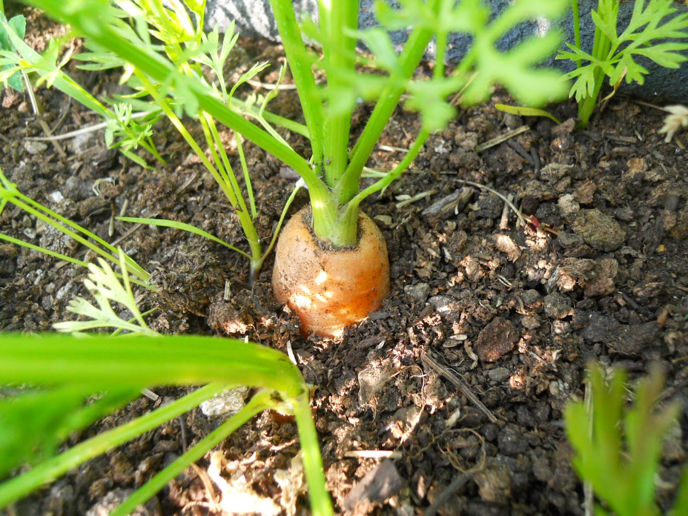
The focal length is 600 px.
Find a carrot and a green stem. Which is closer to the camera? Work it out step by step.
Carrot: pixel (330, 275), depth ≈ 18.7 cm
Green stem: pixel (382, 113), depth ≈ 15.2 cm
Depths: 15.2 < 18.7
Answer: green stem
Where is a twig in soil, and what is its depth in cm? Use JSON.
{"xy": [79, 130], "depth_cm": 24.4}
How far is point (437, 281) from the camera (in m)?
0.199
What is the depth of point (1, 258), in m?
0.217
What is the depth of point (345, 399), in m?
0.179
